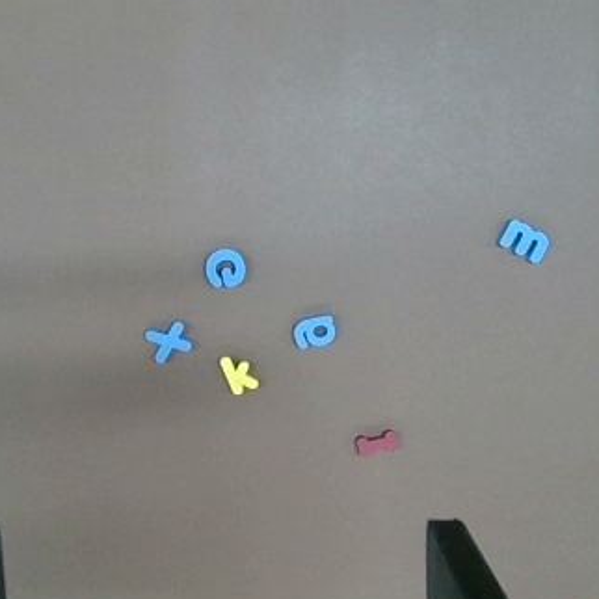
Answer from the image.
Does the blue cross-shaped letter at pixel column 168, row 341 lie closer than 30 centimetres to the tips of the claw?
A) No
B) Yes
A) No
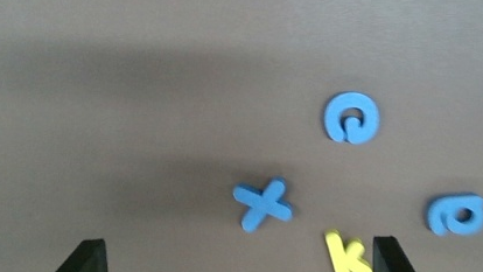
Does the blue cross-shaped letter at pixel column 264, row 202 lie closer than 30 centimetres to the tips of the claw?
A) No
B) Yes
B) Yes
